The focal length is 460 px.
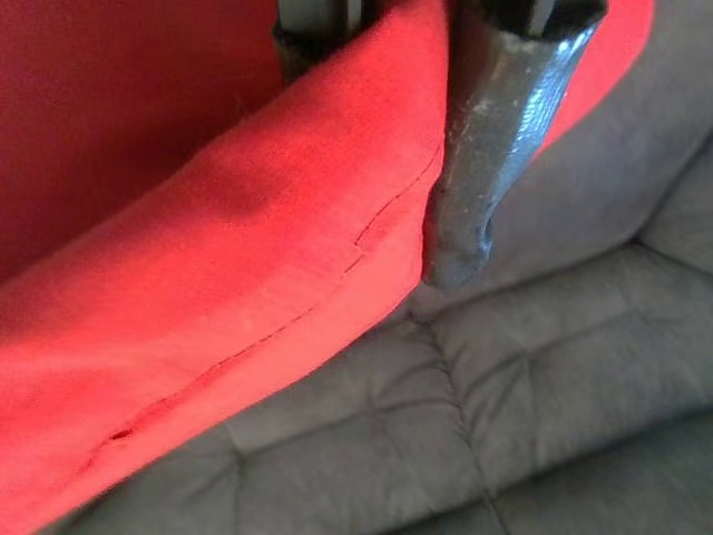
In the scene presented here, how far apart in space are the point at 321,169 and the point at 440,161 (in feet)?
0.052

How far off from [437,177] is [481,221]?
0.038 feet

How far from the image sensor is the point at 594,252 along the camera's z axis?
2.946ft

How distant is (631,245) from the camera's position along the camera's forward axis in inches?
32.64

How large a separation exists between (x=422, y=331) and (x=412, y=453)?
8.62 inches

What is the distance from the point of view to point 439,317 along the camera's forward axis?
85.4 cm

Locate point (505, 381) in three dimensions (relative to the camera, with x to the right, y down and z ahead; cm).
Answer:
(23.3, 18.7, 73.1)

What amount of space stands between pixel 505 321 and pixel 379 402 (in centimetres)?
26.4

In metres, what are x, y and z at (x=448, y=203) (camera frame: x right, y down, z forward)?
(0.013, -0.009, 0.065)

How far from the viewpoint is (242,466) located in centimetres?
73.9

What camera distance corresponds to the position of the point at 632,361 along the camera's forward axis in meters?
0.699

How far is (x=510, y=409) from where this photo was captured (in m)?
0.705

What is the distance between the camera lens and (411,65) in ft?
0.181

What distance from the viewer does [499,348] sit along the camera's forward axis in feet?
2.521

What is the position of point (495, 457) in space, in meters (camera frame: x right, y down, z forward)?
(0.201, 0.286, 0.674)

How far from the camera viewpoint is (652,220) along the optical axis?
2.657ft
